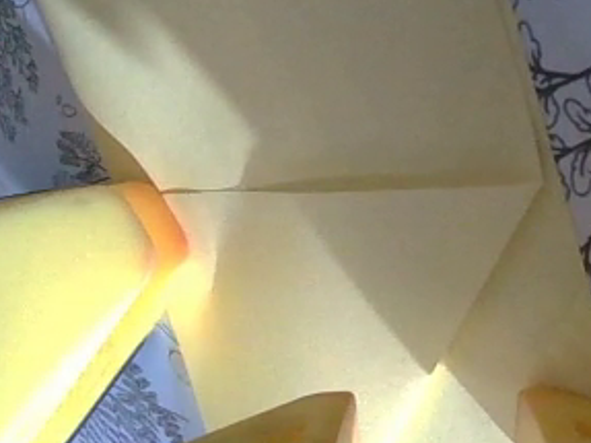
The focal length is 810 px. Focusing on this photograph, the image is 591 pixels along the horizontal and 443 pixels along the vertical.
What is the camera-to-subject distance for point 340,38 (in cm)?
8.9

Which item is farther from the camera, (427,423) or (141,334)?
(141,334)

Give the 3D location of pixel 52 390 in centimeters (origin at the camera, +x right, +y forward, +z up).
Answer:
(-3.1, 11.6, -2.2)

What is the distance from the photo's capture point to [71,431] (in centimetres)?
15.3

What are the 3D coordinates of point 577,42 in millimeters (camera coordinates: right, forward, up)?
(24, 66, 15)

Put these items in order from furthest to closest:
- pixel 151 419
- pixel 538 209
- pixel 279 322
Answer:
pixel 151 419, pixel 279 322, pixel 538 209

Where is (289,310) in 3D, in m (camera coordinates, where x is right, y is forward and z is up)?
(0.000, 0.124, -0.013)

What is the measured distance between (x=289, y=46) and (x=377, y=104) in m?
0.015

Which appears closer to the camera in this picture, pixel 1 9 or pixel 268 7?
pixel 268 7

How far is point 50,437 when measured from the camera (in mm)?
142

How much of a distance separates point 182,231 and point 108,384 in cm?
3.3

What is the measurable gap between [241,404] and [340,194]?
0.207 feet

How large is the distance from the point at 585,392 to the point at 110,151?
0.096m

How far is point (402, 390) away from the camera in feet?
0.363

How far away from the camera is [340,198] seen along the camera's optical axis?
102mm

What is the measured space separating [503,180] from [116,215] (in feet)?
0.216

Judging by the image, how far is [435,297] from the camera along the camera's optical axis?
0.096 m

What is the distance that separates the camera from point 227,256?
13.2 centimetres

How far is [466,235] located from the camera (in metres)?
0.087

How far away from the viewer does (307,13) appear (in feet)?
0.301

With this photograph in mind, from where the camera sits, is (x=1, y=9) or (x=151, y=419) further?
(x=151, y=419)

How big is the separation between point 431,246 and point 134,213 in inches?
2.19

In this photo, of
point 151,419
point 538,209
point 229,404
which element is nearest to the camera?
point 538,209
